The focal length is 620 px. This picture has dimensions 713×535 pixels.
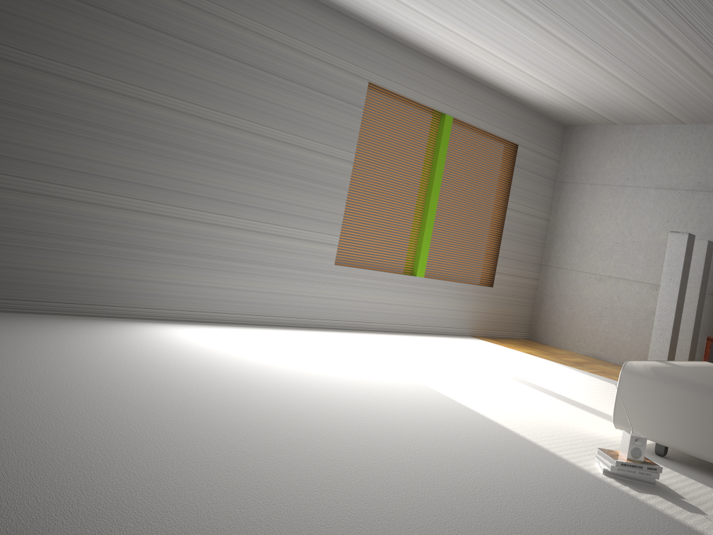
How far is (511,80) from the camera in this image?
23.8 feet

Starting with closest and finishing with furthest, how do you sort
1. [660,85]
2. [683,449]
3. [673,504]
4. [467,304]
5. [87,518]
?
[87,518] < [673,504] < [683,449] < [660,85] < [467,304]

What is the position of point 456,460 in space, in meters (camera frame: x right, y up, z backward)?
(0.49, -0.94, -3.15)

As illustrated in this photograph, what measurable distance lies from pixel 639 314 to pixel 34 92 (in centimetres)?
714

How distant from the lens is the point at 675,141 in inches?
308

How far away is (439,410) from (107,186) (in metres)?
2.97

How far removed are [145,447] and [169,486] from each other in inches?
14.4

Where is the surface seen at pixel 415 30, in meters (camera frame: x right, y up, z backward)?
(0.60, 2.38, -6.13)

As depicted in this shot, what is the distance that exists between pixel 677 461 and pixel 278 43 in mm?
4495

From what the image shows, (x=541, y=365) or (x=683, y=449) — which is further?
(x=541, y=365)

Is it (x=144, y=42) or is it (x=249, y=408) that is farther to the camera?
(x=144, y=42)

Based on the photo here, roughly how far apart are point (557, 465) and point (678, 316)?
13.9 ft

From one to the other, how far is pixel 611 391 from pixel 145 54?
509cm

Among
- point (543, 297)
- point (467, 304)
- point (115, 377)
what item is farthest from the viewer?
point (543, 297)

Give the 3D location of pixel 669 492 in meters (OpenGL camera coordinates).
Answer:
(1.60, -1.14, -3.29)

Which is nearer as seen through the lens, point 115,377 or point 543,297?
point 115,377

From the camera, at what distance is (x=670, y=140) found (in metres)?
7.86

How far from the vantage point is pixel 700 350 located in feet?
24.4

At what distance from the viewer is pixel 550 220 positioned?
354 inches

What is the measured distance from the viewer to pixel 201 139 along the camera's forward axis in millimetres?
5224

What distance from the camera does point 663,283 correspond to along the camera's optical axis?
6.87 metres

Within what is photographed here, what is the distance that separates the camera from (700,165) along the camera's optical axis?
7577mm

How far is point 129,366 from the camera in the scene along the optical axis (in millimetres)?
3704
